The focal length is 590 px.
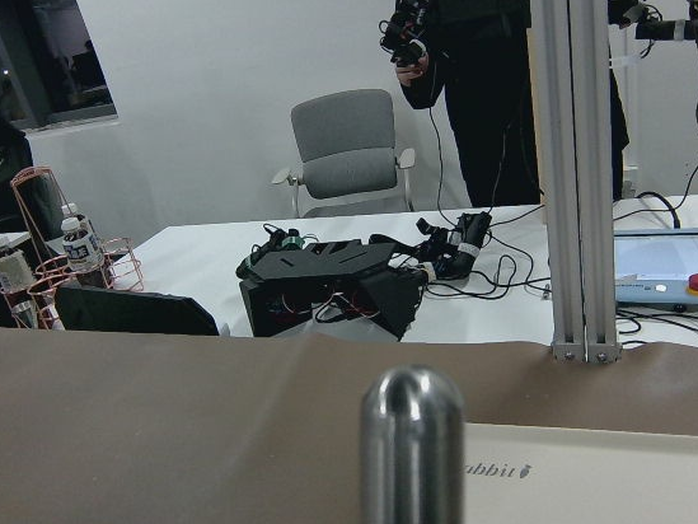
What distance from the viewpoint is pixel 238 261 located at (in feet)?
4.586

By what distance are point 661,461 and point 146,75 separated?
296.8 cm

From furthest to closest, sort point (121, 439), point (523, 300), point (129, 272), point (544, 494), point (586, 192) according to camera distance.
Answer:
point (129, 272) > point (523, 300) > point (121, 439) > point (586, 192) > point (544, 494)

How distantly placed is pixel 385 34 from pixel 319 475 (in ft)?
3.255

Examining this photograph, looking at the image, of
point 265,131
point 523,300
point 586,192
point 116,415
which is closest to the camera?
point 586,192

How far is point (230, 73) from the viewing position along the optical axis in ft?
9.153

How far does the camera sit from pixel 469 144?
153.5cm

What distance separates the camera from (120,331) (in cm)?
103.2

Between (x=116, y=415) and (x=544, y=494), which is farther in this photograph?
(x=116, y=415)

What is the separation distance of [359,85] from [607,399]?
2241mm

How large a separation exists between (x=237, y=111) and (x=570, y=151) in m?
2.533

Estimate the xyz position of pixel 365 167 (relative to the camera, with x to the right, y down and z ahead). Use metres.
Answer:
(0.072, -0.410, 2.535)

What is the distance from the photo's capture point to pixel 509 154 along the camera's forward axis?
145.9 centimetres

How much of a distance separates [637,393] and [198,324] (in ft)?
2.023

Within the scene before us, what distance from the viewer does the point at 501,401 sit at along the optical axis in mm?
620

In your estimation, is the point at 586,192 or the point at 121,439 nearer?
the point at 586,192

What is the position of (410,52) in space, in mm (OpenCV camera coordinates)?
(142, -488, 1359)

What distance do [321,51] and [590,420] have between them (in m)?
2.333

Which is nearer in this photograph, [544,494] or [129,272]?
[544,494]

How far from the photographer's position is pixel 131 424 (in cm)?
72.8

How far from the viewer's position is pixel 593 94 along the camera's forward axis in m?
0.514

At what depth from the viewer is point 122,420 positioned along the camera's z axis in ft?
2.428

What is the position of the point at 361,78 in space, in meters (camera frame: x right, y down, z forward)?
(0.057, -0.818, 2.598)
